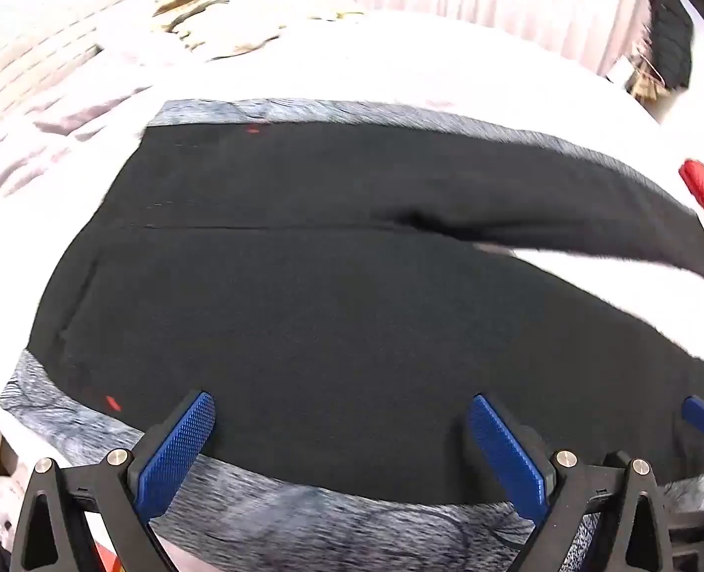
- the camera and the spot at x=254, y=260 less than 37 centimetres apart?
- Yes
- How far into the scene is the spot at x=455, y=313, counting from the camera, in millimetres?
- Estimated at 146 millimetres.
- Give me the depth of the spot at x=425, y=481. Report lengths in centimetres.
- Its depth is about 11.0 centimetres.
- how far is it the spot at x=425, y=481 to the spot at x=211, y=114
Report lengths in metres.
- That's roughly 0.320 metres.
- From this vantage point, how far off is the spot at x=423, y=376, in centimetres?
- Around 13.1 centimetres.
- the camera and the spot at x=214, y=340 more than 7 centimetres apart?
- Yes
